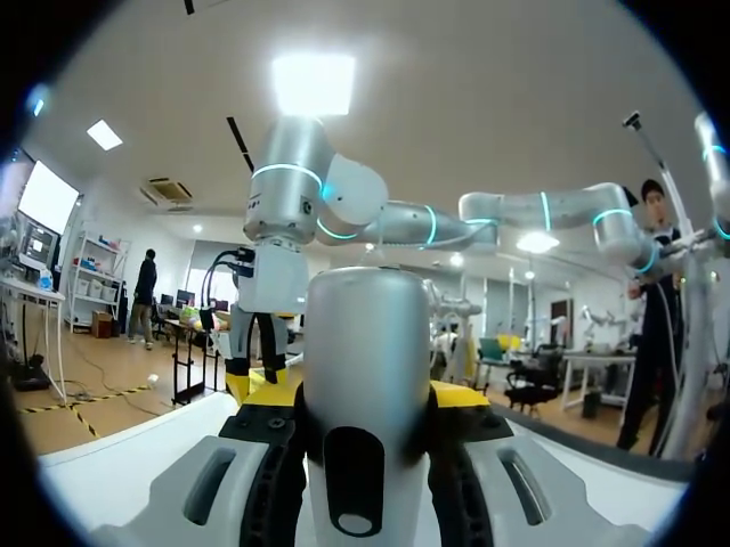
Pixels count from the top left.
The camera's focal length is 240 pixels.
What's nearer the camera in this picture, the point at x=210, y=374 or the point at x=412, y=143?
The point at x=412, y=143.
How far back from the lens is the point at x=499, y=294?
Around 504 centimeters.
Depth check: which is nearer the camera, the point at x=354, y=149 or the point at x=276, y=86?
The point at x=276, y=86.
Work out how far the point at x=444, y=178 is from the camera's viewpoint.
Around 252 centimeters.
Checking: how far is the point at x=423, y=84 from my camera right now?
Around 134 centimeters.
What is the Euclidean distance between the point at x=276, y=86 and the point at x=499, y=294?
Around 556 centimeters.
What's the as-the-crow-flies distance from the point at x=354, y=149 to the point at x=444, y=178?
Around 107 centimeters.
